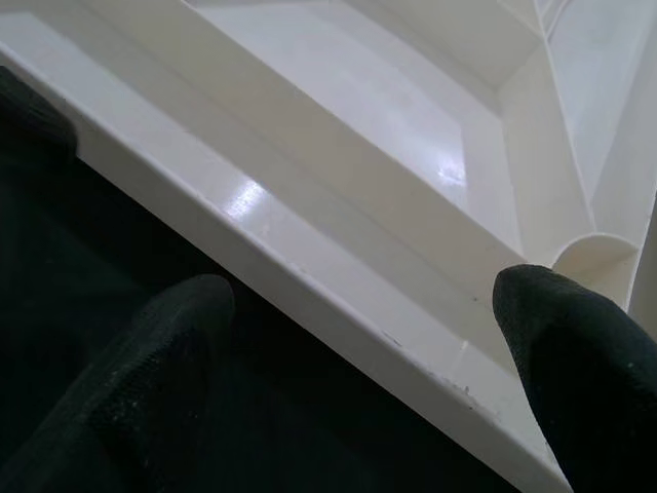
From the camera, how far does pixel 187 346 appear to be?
0.242ft

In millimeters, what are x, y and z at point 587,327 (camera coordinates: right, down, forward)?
(42, 13, 66)

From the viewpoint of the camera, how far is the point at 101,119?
119 millimetres

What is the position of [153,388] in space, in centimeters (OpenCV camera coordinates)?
(-2.7, 2.2, 6.3)

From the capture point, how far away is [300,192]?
0.17 meters

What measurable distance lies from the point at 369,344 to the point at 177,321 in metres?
0.07

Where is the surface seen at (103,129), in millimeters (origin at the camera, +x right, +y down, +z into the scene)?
(-66, -33, 120)

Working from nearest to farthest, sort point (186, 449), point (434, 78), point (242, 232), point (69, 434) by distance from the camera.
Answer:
point (69, 434)
point (186, 449)
point (242, 232)
point (434, 78)

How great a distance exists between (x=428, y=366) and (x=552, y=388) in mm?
58

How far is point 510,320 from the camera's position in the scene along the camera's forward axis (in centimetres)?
9.3

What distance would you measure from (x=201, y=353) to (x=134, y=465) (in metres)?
0.02

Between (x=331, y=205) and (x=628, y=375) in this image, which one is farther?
(x=331, y=205)

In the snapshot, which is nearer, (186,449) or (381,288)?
(186,449)

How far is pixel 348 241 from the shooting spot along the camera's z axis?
168mm

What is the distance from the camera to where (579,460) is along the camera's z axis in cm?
6.8

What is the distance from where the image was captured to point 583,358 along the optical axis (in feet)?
0.22

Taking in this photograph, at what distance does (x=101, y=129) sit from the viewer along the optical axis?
0.391ft

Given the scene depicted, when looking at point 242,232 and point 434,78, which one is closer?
point 242,232

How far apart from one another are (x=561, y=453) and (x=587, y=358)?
2.0 centimetres

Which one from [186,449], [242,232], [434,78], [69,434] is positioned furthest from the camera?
[434,78]

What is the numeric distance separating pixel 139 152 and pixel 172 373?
7.8 centimetres

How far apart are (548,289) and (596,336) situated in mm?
14

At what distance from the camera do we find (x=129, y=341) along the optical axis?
0.06m
